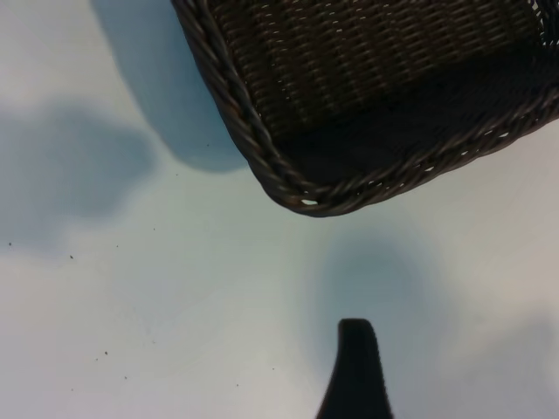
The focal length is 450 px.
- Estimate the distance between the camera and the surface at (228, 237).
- 30.1 centimetres
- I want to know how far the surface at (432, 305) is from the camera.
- 34.0 centimetres
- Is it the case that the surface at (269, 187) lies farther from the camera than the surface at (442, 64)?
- no
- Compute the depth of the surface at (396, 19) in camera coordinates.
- 32.7 centimetres
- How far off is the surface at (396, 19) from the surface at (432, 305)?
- 21.1 centimetres
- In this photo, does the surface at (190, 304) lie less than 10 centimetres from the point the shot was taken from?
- no
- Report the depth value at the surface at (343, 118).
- 31.5 centimetres
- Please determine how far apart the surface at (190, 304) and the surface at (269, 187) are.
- 11.4 centimetres
